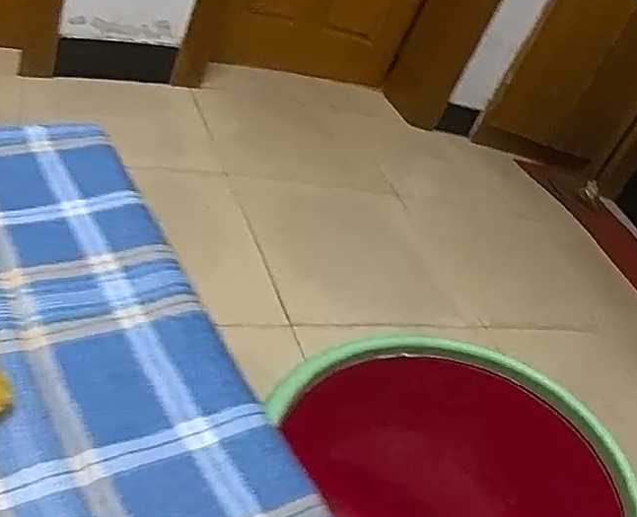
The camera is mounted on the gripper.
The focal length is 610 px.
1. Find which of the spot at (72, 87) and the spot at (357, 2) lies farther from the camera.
Of the two, the spot at (72, 87) and the spot at (357, 2), the farther is the spot at (357, 2).
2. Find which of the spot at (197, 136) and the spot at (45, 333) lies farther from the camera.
Of the two, the spot at (197, 136) and the spot at (45, 333), the farther is the spot at (197, 136).
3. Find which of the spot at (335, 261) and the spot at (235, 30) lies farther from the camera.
Of the two, the spot at (335, 261) and the spot at (235, 30), the farther is the spot at (235, 30).
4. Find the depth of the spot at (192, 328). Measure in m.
The estimated depth of the spot at (192, 328) from the camera is 0.3 meters.
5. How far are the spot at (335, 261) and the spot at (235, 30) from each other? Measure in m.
The direct distance between the spot at (335, 261) and the spot at (235, 30) works out to 1.0 meters.
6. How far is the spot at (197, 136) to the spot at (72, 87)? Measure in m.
The estimated distance from the spot at (72, 87) to the spot at (197, 136) is 0.4 meters.
